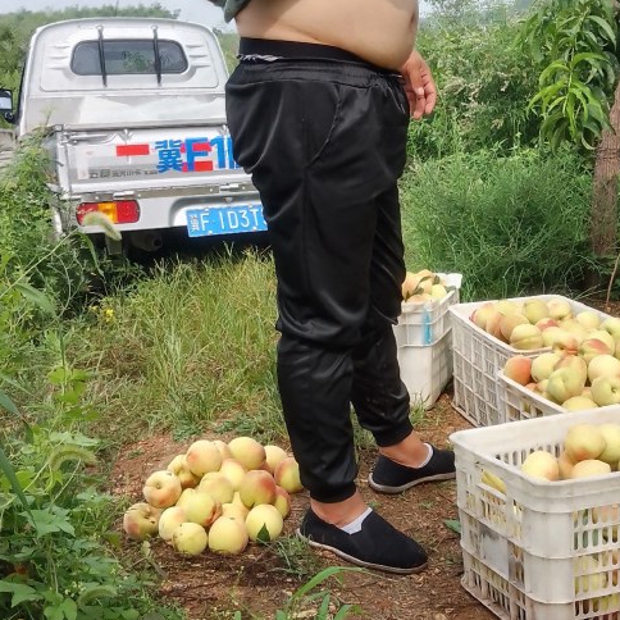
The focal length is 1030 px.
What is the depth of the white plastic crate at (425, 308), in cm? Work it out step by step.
Edges: (423, 270), (423, 347)
Actual span ≈ 28.9 cm
Span in the image = 347 - 270 = 77 px
Distance from the camera = focal length × actual span / span in the image = 1030 × 28.9 / 77 = 386.6 cm
